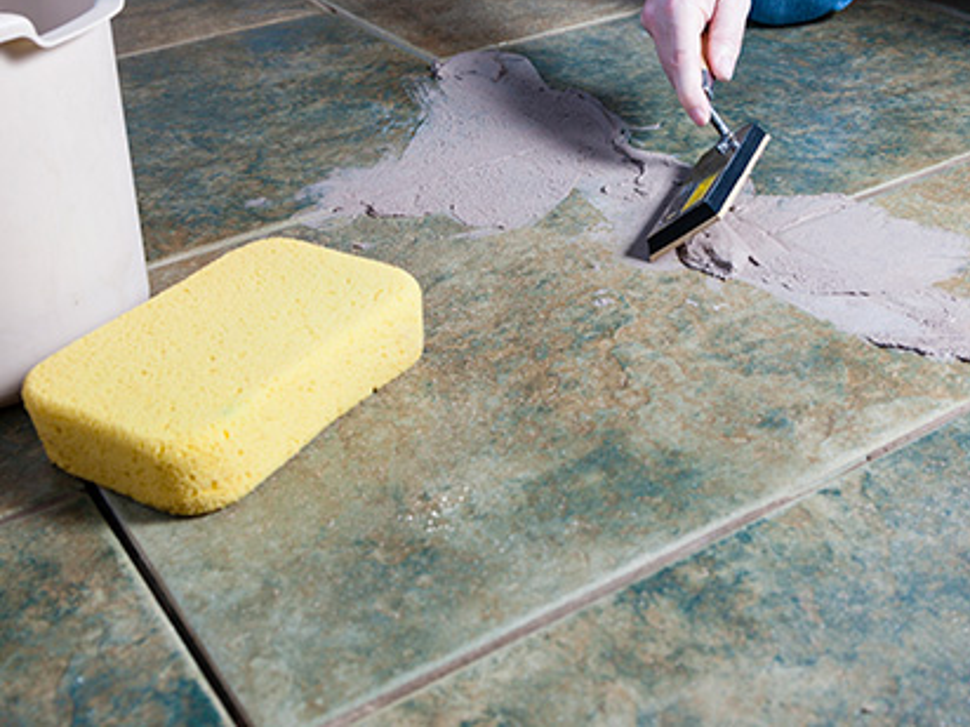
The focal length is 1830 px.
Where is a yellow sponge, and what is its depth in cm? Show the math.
Pixel: (227, 375)
Opposite edges: (48, 450), (420, 290)
Apparent size = sqrt((420 - 48)^2 + (450 - 290)^2) = 405 px
Real size ≈ 19.0 cm
Distance from the camera = focal length * real size / apparent size = 1830 * 19.0 / 405 = 85.9 cm
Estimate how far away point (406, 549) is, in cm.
82.6
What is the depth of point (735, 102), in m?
1.16
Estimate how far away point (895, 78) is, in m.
1.20
